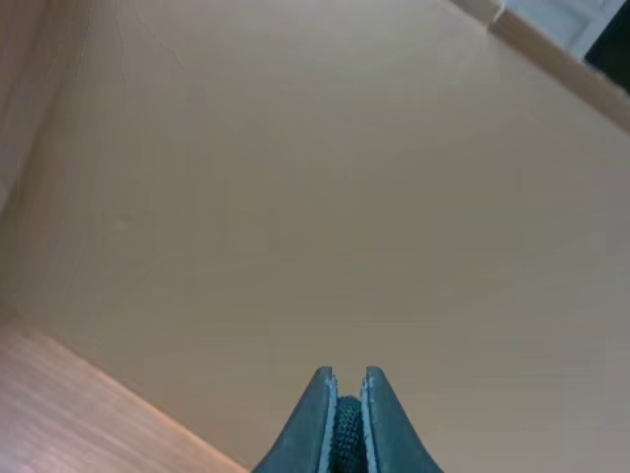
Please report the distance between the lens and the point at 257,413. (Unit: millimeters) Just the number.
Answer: 712
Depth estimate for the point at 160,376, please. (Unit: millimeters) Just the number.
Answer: 740
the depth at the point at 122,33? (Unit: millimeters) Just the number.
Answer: 612
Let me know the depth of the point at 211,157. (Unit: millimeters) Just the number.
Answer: 622
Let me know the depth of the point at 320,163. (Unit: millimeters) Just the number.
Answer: 585
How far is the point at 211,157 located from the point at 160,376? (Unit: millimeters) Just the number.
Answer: 385
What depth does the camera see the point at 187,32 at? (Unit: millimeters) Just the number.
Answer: 588
